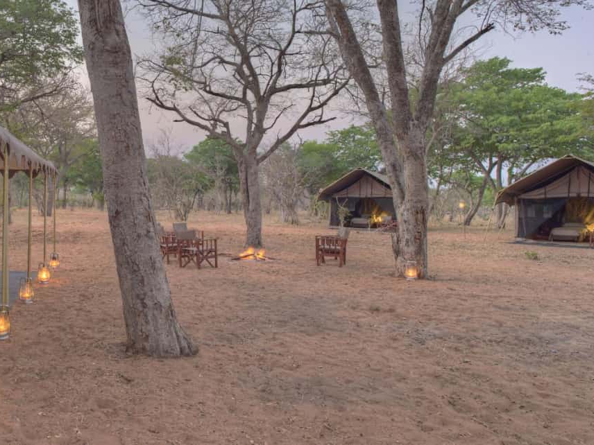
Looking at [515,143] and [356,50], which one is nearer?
[356,50]

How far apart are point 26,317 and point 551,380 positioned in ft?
19.3

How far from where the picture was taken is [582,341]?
4.87 metres

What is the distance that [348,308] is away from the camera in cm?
639

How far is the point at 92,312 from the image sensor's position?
19.5ft

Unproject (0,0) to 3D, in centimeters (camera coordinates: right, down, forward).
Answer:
(-702, -528, 1089)

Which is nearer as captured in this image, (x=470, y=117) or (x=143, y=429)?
(x=143, y=429)

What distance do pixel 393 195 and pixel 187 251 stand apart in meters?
4.82

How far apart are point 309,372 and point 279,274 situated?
5482 millimetres

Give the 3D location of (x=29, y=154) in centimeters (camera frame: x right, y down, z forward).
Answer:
(-340, -87, 584)

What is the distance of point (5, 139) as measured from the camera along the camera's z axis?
14.6 ft

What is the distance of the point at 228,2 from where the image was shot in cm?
1160

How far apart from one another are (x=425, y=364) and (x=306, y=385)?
1.25 meters

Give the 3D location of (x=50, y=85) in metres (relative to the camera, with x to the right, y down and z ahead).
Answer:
(-7.22, -4.03, 13.39)

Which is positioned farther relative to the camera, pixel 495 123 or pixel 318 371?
pixel 495 123

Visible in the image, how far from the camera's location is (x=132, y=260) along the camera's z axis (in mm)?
4073

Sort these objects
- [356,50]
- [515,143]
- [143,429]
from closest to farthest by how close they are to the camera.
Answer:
[143,429] < [356,50] < [515,143]

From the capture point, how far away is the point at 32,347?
14.7ft

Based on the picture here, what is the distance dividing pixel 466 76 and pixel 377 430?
2140cm

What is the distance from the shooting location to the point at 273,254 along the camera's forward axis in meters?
12.8

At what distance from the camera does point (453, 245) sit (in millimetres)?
15590

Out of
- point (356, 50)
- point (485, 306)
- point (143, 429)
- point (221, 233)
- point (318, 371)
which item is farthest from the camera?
point (221, 233)

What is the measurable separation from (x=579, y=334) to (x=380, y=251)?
860 centimetres
